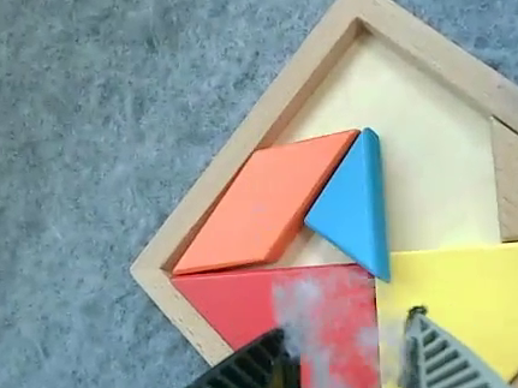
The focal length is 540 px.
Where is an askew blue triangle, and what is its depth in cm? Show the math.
Pixel: (353, 208)
Endpoints: (311, 209), (385, 204)
Apparent span = sqrt((385 - 311)^2 + (209 - 204)^2) = 74 px
True span ≈ 2.2 cm
Depth = focal length * true span / apparent span = 540 * 2.2 / 74 = 16.1 cm
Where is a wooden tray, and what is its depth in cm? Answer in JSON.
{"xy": [257, 139], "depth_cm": 17.1}
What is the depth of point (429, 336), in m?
0.112
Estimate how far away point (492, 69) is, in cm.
14.9
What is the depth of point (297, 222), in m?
0.163
